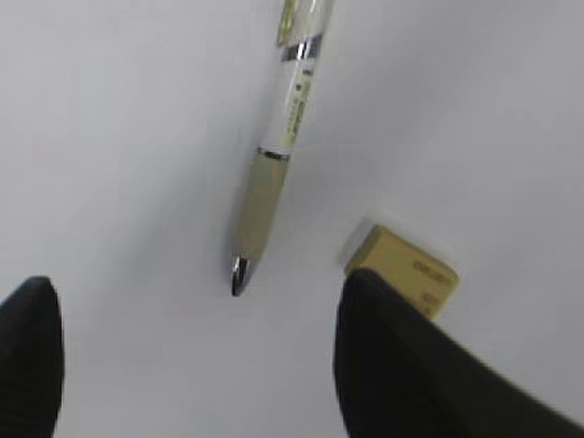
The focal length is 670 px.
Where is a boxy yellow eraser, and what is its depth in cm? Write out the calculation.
Location: (401, 268)
Edge pixels: (360, 247), (447, 299)
Size in the image = sqrt((447 - 360)**2 + (299 - 247)**2) = 101 px
Real size ~ 3.4 cm
Depth = focal length * real size / size in the image = 670 * 3.4 / 101 = 22.6 cm
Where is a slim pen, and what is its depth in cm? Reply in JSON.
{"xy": [296, 106], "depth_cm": 21.2}
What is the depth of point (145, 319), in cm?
24.2
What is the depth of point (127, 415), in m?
0.25
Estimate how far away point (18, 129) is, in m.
0.22
